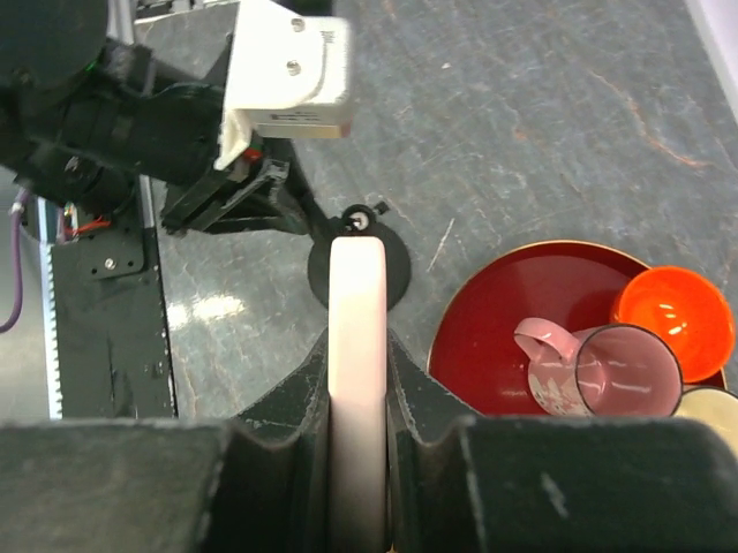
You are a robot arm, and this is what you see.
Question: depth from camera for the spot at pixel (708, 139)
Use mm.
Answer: around 536mm

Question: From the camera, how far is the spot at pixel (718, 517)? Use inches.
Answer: around 1.2in

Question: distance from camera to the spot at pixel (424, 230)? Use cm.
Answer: around 51.1cm

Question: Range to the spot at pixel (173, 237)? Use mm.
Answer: around 509mm

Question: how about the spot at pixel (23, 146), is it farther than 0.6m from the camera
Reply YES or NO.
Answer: NO

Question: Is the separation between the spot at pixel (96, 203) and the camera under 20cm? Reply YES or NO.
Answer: NO

